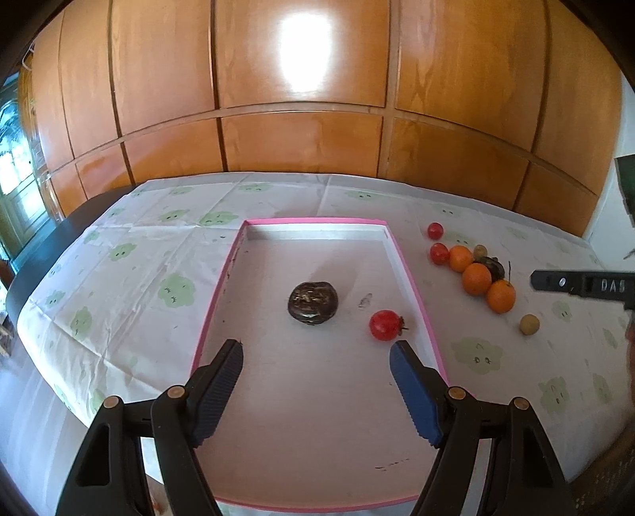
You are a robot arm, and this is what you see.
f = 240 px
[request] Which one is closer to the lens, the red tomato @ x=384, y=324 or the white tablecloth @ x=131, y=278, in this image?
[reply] red tomato
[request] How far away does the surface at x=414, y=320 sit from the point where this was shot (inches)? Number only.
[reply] 8.4
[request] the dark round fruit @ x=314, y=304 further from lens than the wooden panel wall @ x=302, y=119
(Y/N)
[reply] N.
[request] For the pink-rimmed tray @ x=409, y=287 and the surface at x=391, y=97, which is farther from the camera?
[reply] surface at x=391, y=97
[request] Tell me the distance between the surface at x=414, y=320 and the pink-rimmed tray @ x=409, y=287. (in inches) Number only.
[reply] 1.3
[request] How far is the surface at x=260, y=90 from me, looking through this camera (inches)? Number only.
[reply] 15.8
